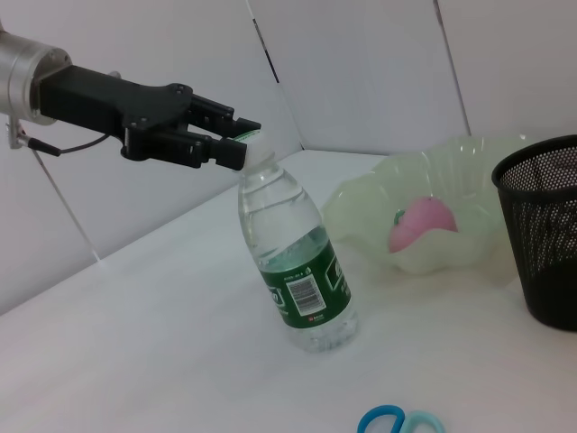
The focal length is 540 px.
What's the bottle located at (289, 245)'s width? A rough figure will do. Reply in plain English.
Around 6 cm, I'd say.
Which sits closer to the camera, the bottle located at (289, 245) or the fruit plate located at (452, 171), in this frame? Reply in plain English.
The bottle, by the look of it.
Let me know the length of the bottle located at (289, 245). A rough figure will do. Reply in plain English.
My estimate is 17 cm.
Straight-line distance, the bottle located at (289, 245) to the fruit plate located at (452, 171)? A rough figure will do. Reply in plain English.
About 27 cm apart.
